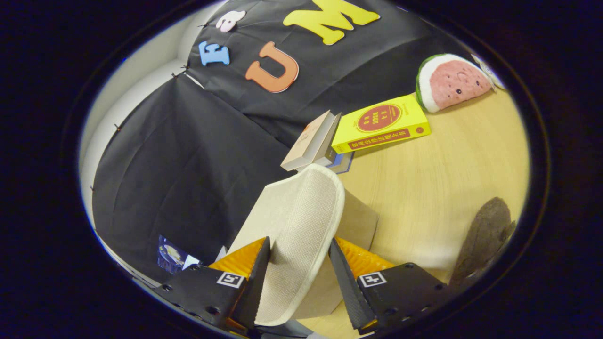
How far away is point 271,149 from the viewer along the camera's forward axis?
1059 mm

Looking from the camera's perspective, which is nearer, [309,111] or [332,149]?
[332,149]

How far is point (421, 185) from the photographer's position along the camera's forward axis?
0.206 meters

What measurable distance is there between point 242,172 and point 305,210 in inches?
38.71

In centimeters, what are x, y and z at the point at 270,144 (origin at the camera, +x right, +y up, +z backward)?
(-25.4, 22.6, -105.8)

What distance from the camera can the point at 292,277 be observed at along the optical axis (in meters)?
0.095

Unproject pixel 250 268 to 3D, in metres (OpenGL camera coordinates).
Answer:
(-0.037, -0.073, -0.075)

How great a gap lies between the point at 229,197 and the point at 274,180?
36.2 centimetres

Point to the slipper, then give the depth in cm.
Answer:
(301, 221), 12.6 cm

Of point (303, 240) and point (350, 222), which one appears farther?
point (350, 222)

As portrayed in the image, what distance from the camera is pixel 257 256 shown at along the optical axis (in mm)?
93

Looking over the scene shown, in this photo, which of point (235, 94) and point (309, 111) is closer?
point (309, 111)

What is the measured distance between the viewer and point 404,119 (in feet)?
0.893

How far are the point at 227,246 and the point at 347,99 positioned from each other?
1.349 meters

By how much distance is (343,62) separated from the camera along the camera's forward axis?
0.468m

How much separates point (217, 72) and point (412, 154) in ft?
4.455

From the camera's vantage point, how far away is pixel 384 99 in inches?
20.98

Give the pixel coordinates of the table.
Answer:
[447, 188]

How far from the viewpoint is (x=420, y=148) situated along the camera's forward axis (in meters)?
0.252
